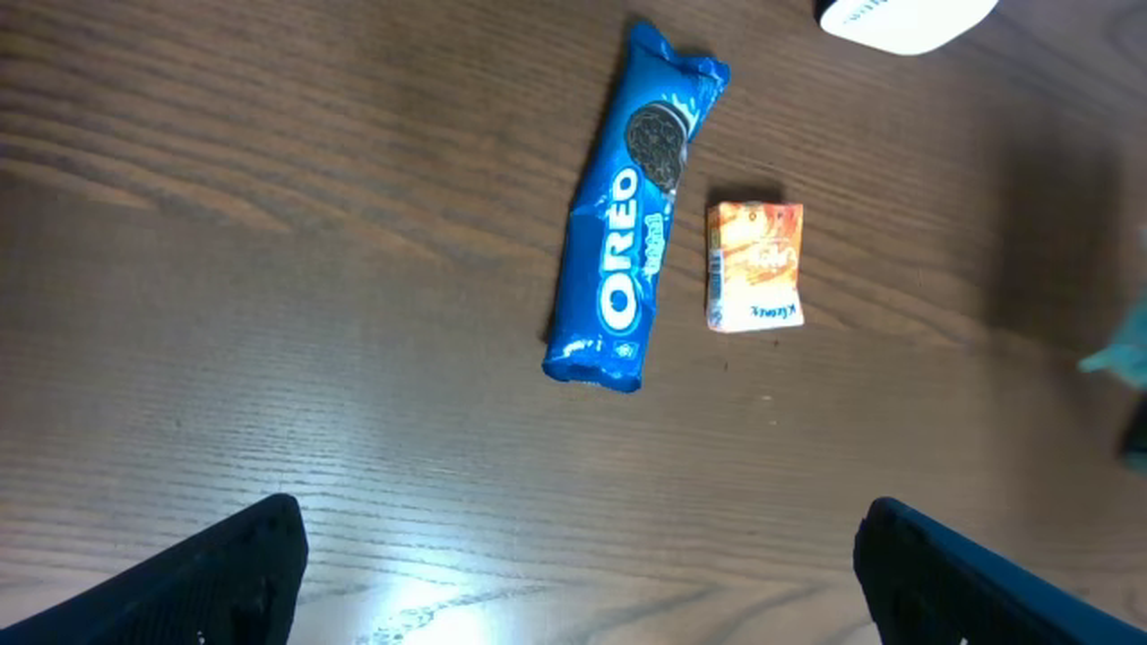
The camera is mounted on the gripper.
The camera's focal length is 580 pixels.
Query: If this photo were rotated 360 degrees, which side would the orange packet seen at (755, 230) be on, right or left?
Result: right
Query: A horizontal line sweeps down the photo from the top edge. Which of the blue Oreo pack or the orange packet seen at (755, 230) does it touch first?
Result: the blue Oreo pack
